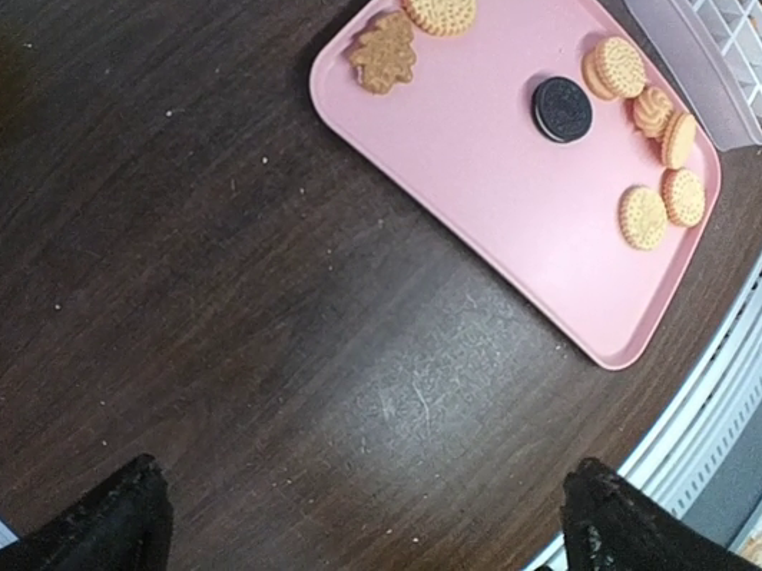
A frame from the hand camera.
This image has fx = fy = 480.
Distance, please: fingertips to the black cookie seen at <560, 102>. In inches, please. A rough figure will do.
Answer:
I estimate 11 in.
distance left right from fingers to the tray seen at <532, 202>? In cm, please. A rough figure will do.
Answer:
Estimate: 11 cm to the right.
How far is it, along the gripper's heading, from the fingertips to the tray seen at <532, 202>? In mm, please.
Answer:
About 225 mm.
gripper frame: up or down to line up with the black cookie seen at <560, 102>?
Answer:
It's up.
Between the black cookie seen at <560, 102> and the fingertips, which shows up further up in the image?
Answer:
The black cookie seen at <560, 102> is further up in the image.
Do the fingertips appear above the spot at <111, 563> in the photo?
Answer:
Yes.
